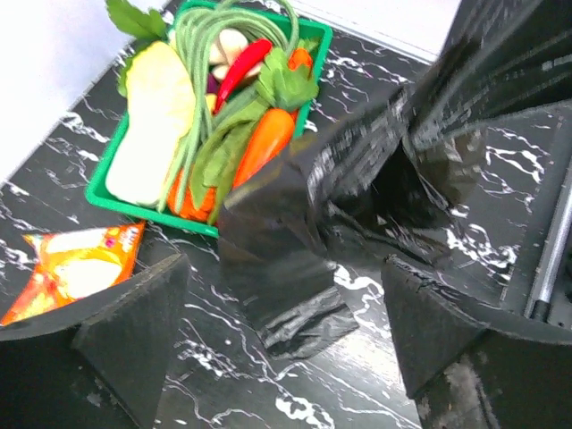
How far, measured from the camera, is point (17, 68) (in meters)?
0.465

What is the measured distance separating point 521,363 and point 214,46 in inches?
22.18

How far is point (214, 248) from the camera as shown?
48.0 cm

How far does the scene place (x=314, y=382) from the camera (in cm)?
42.2

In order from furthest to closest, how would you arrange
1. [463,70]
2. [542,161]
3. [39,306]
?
[542,161] → [39,306] → [463,70]

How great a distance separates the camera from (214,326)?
445mm

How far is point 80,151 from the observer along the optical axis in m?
0.534

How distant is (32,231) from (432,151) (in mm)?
542

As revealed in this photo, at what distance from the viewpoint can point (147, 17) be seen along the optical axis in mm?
453

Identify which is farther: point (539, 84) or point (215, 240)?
point (215, 240)

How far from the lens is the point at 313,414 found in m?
0.410

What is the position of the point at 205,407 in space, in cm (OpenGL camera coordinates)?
(-9.8, -22.7, -41.2)

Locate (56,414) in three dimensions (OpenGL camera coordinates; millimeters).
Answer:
(-49, -42, -73)

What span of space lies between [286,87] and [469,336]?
18.23 inches

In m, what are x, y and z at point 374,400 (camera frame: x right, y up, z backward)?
(0.105, -0.220, -0.415)

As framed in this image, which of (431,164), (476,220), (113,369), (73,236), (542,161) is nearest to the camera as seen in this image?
(113,369)

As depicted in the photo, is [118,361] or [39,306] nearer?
[118,361]

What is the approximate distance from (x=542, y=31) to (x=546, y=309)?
1.488 feet

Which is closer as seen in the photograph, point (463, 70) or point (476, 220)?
point (463, 70)

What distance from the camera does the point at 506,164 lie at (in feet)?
1.721

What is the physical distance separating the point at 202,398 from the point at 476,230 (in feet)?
1.398

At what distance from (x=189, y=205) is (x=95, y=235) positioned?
137 millimetres

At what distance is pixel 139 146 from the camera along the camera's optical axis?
0.457 metres
